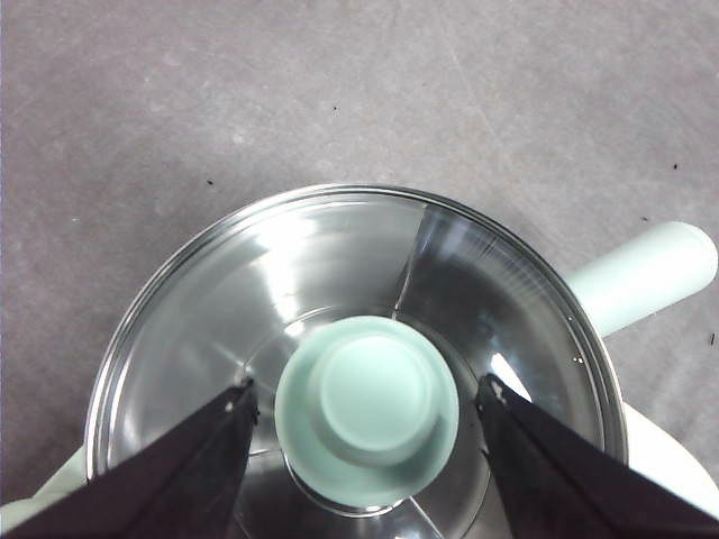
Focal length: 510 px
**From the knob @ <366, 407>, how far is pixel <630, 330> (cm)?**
26 centimetres

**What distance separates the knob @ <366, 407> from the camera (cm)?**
11 centimetres

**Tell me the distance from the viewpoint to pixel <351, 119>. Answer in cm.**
37 centimetres

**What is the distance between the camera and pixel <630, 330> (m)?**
0.32 metres

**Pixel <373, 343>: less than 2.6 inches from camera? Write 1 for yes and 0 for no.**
0

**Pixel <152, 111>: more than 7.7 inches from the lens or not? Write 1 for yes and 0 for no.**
1

